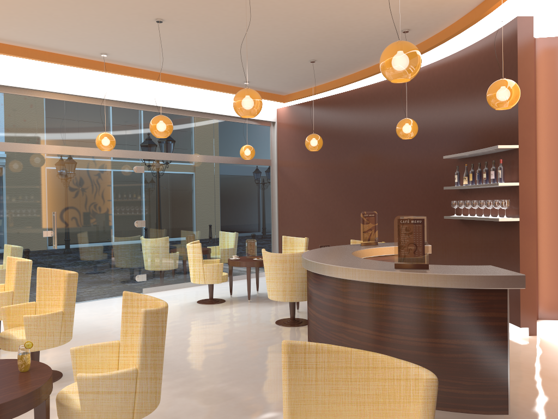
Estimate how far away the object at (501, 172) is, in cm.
591.8
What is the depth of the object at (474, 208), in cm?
650.3
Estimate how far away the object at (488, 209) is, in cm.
617.6
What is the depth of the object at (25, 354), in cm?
279.7
